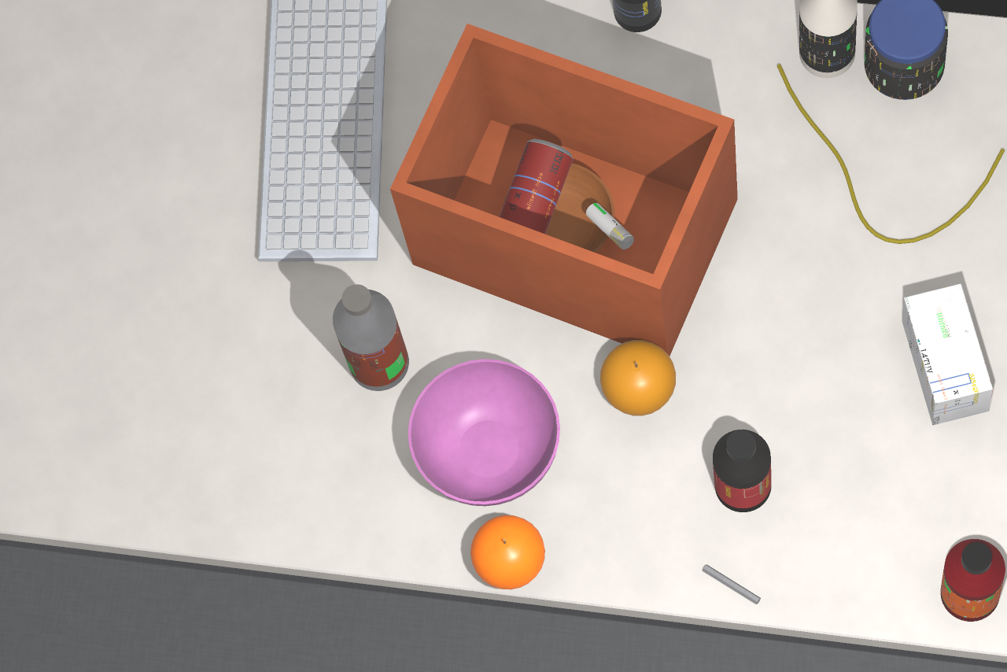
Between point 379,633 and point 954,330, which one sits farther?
point 379,633

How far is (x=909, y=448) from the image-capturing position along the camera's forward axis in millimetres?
3561

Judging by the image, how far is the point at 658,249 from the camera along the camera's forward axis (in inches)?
143.93

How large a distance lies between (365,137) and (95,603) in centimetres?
82.1

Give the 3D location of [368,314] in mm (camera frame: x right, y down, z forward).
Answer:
(-139, -22, 3470)

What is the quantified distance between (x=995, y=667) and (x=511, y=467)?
0.816m

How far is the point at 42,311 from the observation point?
12.118 feet

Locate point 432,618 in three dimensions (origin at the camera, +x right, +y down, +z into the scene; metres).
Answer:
(-0.088, 0.348, 4.166)

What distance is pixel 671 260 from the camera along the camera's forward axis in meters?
3.419

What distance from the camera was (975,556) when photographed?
3.374 m

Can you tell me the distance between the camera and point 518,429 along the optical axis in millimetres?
3598

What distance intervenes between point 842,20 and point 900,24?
67 millimetres

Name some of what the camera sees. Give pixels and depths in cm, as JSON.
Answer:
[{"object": "bottle", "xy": [742, 470], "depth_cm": 344.7}, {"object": "battery", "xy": [610, 226], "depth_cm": 361.3}]

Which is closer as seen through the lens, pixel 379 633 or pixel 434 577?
pixel 434 577

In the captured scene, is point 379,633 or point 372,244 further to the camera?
point 379,633

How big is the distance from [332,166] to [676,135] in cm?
40.5

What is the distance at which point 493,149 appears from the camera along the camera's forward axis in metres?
3.711

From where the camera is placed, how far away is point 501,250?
350.5cm
